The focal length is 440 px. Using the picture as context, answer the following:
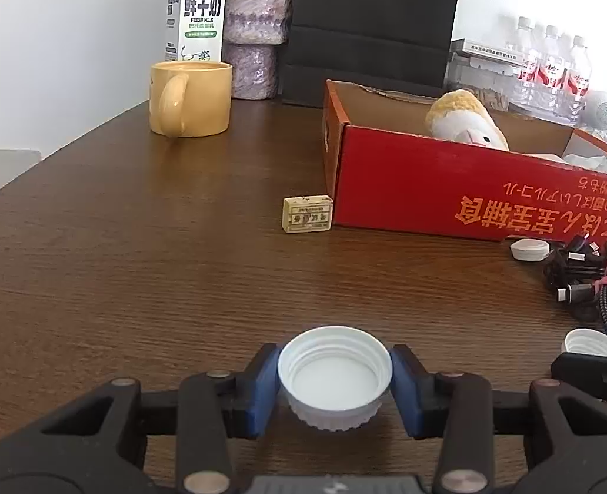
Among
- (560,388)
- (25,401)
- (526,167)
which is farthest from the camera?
(526,167)

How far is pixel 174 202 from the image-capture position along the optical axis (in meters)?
0.32

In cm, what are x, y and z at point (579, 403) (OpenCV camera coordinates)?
(5.9, 3.4, 7.7)

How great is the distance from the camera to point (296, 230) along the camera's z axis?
0.29 metres

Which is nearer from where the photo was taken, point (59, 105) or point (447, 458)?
point (447, 458)

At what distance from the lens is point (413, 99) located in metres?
0.47

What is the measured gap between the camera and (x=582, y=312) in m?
0.23

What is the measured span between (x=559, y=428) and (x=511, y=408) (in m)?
0.02

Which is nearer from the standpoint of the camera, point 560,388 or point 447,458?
point 447,458

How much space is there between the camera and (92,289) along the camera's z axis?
21.6cm

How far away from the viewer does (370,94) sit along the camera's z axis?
470 millimetres

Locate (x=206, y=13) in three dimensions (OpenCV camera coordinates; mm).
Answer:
(-149, -344, 575)

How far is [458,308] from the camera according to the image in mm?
232

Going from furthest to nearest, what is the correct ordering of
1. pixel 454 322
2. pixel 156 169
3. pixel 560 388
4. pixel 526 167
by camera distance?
1. pixel 156 169
2. pixel 526 167
3. pixel 454 322
4. pixel 560 388

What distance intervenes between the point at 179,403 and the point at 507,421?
0.08 meters

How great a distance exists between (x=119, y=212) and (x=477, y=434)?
11.20 inches

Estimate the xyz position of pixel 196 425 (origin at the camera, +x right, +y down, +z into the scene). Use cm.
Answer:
(-2.1, 3.4, 7.7)

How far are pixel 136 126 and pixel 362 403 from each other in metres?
0.48

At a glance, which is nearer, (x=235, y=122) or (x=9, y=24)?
(x=235, y=122)

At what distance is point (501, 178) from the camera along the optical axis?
0.916 ft

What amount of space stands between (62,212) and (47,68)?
27.49 inches

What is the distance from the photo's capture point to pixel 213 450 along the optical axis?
0.227 ft

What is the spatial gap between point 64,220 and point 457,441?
0.956ft
